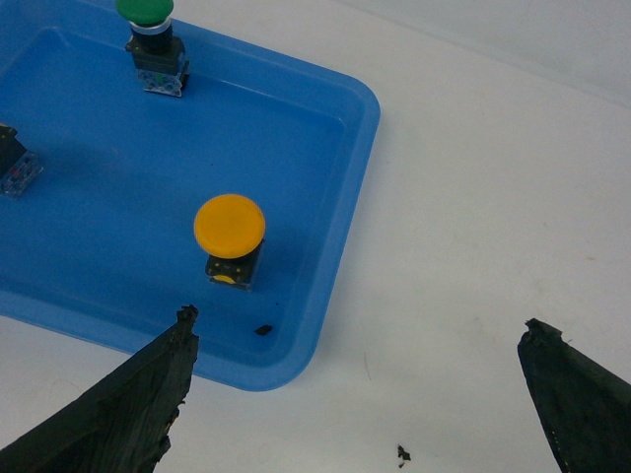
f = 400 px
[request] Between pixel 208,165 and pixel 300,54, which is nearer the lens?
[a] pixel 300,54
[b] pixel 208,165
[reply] b
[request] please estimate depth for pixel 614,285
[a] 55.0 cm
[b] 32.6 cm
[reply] b
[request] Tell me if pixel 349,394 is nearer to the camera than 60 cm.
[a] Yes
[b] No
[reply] a
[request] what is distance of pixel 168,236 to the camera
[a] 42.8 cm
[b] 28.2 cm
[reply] b
